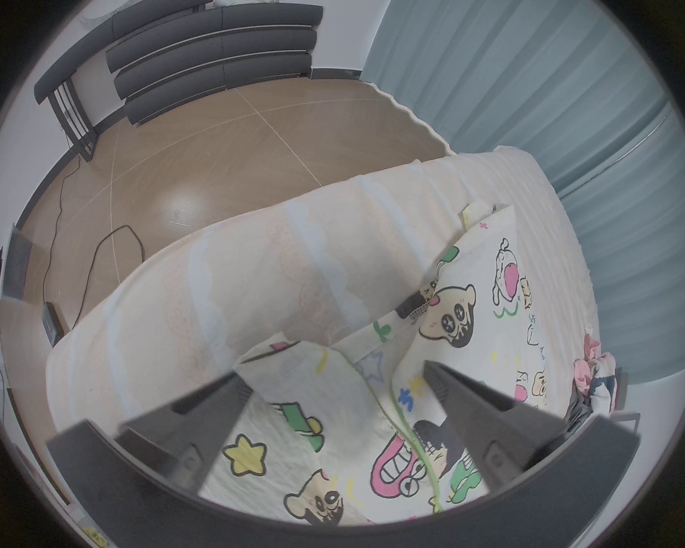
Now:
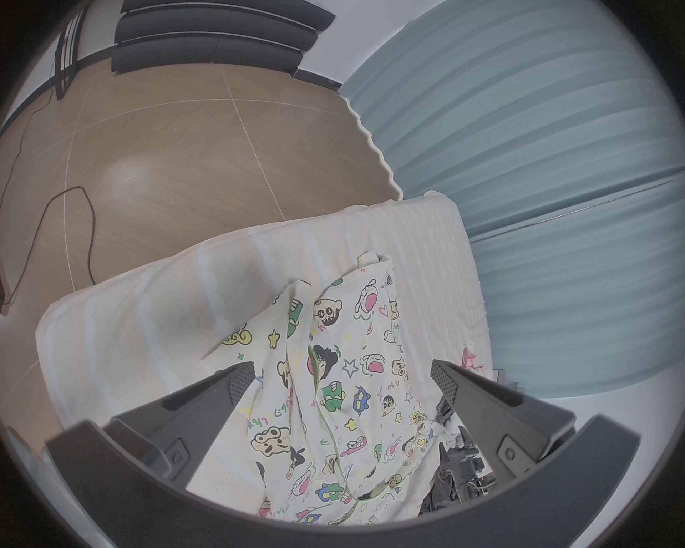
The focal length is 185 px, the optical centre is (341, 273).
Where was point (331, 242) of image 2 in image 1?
[414, 193]
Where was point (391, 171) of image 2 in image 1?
[445, 141]
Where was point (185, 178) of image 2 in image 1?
[227, 193]
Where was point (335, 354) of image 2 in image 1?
hidden
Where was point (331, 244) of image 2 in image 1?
[415, 195]
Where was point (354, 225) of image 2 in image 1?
[438, 171]
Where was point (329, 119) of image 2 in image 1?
[361, 106]
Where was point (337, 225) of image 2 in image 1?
[415, 171]
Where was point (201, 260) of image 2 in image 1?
[192, 246]
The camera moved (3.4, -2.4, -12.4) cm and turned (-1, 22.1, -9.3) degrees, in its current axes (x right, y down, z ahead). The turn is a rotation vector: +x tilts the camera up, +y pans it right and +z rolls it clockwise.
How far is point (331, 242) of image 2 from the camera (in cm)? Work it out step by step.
Same point in image 1: (414, 193)
Lens distortion: too large to triangulate
Depth by eye ≈ 30.9 cm
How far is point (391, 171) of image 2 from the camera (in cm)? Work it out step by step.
Same point in image 1: (445, 141)
Lens distortion: too large to triangulate
Depth by eye ≈ 135.2 cm
